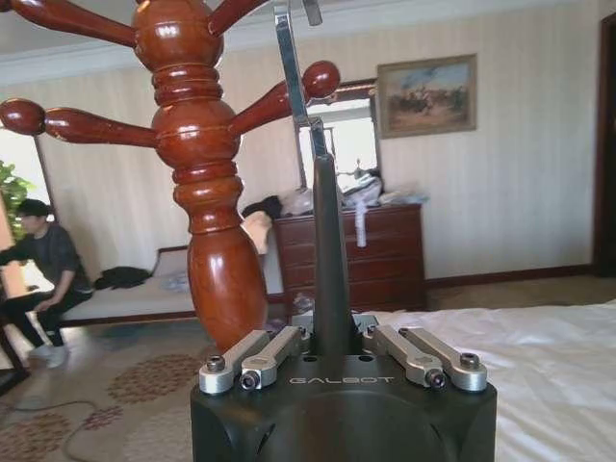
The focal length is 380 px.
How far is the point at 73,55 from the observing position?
3.361 meters

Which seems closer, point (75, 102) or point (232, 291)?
point (232, 291)

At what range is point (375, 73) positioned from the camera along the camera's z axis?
322.0 centimetres

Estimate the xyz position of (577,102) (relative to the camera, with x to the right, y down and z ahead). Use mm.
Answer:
(2260, -1118, 3171)

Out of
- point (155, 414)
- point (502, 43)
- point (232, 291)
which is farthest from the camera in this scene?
point (502, 43)

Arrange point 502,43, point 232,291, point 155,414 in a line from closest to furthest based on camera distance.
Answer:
point 232,291, point 155,414, point 502,43

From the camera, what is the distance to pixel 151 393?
239.1 centimetres

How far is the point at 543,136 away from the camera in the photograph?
324.6 cm

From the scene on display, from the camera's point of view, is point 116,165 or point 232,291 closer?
point 232,291

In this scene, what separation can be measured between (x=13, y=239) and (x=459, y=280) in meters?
4.643

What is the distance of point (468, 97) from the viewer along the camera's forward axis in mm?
3209

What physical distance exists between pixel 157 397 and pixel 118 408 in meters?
0.219

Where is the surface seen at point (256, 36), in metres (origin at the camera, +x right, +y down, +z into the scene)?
(-0.450, -1.708, 3.240)

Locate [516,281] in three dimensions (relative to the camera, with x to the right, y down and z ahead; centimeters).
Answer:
(192.5, 43.1, 350.1)

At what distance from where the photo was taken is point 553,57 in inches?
122.58

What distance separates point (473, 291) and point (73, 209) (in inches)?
151.05

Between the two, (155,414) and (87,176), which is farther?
(87,176)

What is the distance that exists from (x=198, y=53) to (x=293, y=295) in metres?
2.884

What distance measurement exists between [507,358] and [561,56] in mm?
3036

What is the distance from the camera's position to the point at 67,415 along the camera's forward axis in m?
2.250

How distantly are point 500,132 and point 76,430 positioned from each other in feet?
12.288

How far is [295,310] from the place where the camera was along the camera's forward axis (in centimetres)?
310.2

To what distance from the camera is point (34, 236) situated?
117.83 inches
